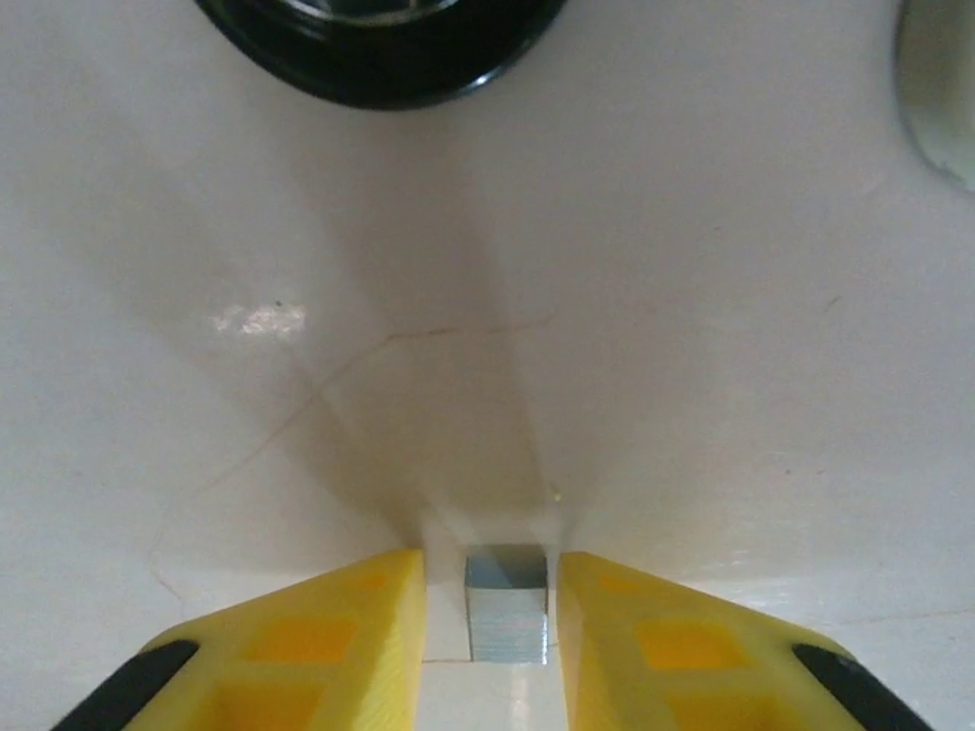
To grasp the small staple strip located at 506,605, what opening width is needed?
0.013 meters
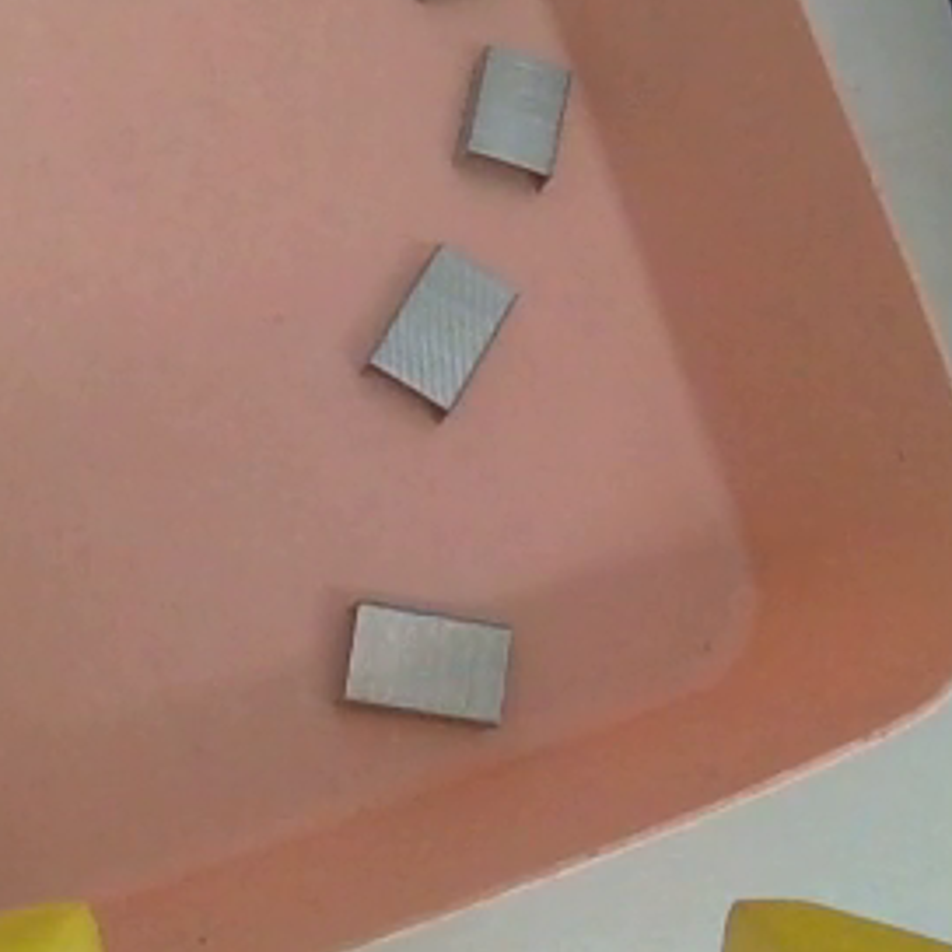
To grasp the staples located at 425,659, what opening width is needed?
0.013 meters
